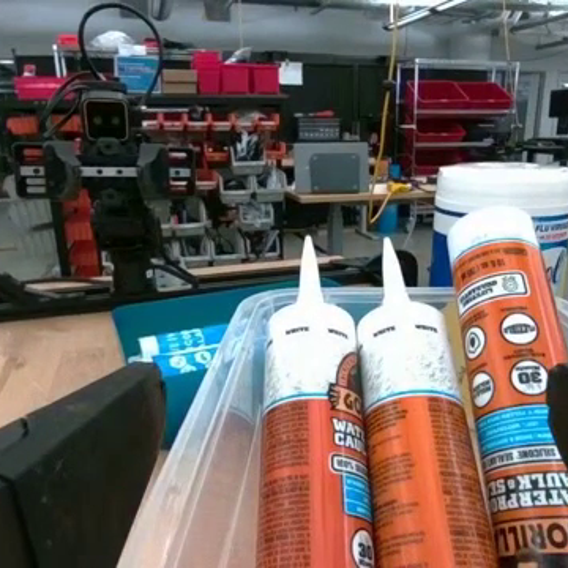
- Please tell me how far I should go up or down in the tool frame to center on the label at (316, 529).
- 10.0 centimeters down.
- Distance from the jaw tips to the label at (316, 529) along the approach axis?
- 5.4 centimeters.
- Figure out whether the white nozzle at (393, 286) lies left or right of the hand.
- Right.
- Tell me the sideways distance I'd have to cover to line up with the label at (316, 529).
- 0.7 centimeters to the left.
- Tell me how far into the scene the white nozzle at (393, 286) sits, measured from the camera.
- 27.6 centimeters.
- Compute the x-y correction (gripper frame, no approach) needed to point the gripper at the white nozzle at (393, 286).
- 3.6 centimeters to the right; 4.1 centimeters down.
